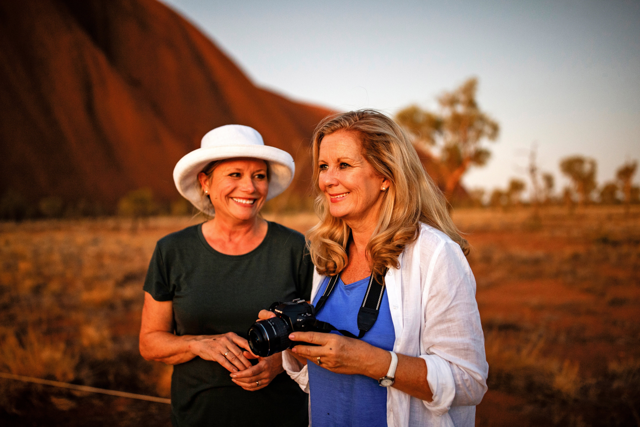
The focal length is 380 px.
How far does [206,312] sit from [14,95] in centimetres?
2787

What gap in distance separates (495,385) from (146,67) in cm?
3578

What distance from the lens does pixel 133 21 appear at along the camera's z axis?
109ft

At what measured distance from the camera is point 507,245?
14.1 m

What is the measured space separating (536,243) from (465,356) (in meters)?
14.7

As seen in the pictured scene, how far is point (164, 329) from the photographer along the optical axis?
213cm

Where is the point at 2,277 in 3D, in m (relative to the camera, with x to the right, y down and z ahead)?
(-7.56, 1.53, 9.09)

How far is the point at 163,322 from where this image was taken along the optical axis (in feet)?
6.97

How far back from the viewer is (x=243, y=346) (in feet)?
6.10

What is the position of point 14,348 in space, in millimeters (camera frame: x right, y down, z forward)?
(-3967, 1756, 4941)

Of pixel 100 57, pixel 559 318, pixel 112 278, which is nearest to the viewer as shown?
pixel 559 318

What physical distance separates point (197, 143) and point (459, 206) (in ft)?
83.6

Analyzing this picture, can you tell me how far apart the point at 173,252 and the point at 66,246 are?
13.0 meters

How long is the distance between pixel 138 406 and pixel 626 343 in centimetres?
746

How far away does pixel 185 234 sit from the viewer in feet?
7.38

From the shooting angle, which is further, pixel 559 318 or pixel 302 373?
pixel 559 318

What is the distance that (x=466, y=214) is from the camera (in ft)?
92.7

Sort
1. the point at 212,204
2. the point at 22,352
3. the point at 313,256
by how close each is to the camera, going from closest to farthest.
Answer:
1. the point at 313,256
2. the point at 212,204
3. the point at 22,352

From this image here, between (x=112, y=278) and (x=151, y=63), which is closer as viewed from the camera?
(x=112, y=278)

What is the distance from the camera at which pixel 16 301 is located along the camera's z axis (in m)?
8.04

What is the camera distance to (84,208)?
2169 centimetres

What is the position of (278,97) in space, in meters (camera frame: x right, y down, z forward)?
(-5.52, -15.32, 50.31)
